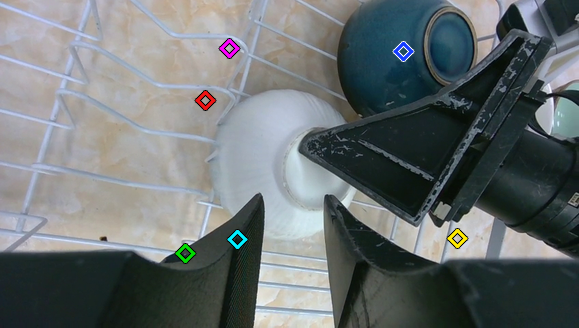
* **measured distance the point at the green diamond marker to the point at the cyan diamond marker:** 16 millimetres
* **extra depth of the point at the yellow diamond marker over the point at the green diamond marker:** 304 millimetres
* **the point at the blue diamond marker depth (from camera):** 220 millimetres
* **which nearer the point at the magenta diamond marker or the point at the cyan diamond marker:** the point at the cyan diamond marker
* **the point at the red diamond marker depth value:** 245 millimetres
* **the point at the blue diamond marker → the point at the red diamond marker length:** 161 millimetres
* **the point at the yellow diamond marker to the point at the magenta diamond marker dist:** 356 millimetres
